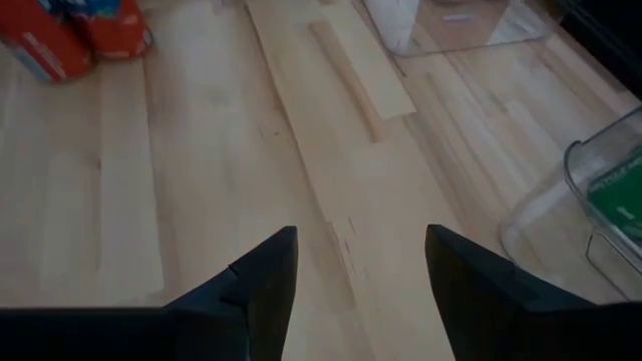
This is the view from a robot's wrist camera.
How far is the can @ column 38, row 36 from my fingertips?
A. 15.1 inches
B. 10.6 inches
C. 7.4 inches
D. 21.6 inches
A. 15.1 inches
